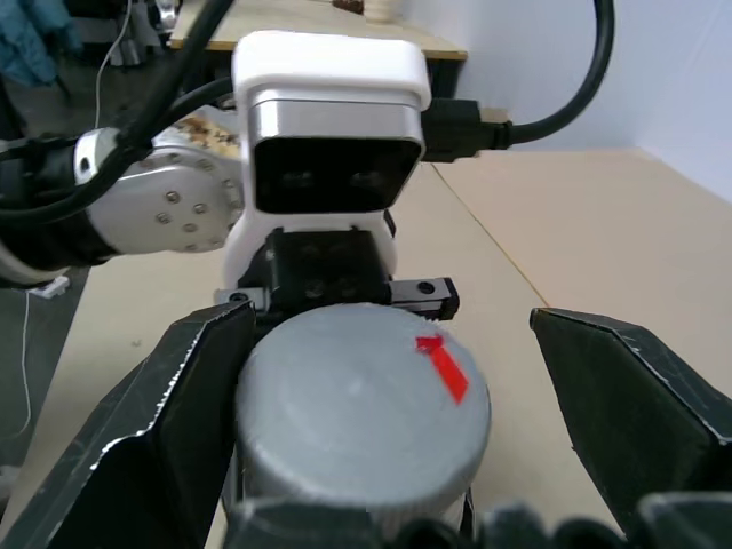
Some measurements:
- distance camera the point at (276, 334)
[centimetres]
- Approximately 9.6 centimetres
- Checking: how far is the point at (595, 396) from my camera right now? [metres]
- Approximately 0.078 metres
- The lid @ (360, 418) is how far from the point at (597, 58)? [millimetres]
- Approximately 122 millimetres
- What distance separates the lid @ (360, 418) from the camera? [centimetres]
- Approximately 7.9 centimetres
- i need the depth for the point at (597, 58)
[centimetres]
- Approximately 12.9 centimetres
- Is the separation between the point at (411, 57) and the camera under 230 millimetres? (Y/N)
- Y
